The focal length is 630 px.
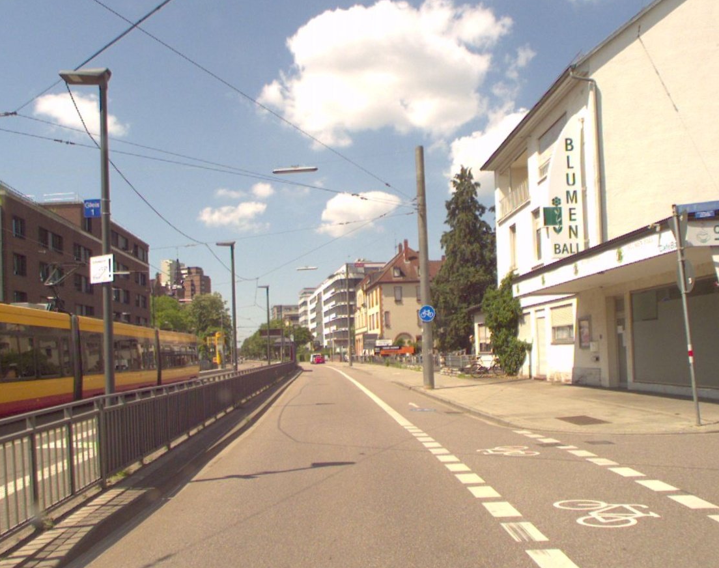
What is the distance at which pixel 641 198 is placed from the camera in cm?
2012

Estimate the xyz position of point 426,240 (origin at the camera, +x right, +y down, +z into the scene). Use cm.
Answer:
(243, -160, 2451)

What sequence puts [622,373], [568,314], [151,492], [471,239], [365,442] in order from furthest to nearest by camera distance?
[471,239]
[568,314]
[622,373]
[365,442]
[151,492]

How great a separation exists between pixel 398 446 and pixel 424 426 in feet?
10.9

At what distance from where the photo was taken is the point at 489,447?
9416mm

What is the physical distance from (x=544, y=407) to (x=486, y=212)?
38.6 metres

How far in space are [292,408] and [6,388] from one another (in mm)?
7722

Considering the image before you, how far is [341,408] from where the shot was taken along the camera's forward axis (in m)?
17.7

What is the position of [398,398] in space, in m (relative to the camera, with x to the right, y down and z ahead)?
(1.24, 3.85, 21.14)

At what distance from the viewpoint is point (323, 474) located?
7.55 m

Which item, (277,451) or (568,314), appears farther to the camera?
(568,314)

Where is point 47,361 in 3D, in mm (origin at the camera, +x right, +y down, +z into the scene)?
(-10225, 2487, 19881)

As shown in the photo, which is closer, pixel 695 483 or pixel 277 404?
pixel 695 483

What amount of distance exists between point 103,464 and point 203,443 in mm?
3485

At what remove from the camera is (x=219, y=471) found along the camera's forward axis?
8014 mm

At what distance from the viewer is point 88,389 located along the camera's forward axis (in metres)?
22.0

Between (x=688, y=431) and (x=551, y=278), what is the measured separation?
7.88m

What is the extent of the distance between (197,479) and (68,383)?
48.5 ft

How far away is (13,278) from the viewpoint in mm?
46876

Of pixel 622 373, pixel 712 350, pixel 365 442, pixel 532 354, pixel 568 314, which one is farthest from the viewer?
pixel 532 354

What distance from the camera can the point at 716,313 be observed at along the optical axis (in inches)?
569

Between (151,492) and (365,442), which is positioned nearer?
(151,492)

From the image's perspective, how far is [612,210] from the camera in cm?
2025
